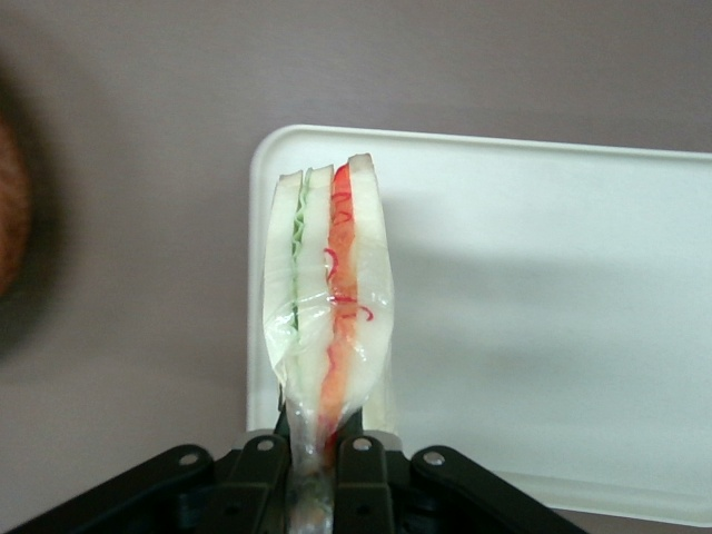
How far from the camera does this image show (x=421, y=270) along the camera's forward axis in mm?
309

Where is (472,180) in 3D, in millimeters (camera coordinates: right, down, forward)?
(77, -62, 292)

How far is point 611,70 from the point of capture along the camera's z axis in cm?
27.2

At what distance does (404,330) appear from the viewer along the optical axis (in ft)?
1.05

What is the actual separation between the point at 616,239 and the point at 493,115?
0.391 ft

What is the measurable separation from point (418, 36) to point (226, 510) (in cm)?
28.5

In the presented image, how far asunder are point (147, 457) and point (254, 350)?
0.14m

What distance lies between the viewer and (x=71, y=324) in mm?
345

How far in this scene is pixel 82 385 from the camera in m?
0.36

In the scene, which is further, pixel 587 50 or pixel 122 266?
pixel 122 266

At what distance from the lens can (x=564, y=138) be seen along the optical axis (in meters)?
0.28

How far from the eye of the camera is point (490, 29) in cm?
27.3

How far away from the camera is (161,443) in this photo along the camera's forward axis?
36.3 centimetres

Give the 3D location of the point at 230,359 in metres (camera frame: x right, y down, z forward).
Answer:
(-0.101, 0.069, 0.340)

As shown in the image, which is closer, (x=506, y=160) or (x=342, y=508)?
(x=342, y=508)

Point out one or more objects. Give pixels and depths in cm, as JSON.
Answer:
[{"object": "tray", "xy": [533, 333], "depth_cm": 31.1}]

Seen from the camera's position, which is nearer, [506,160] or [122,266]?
[506,160]

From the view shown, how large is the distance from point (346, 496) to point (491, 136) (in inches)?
10.11
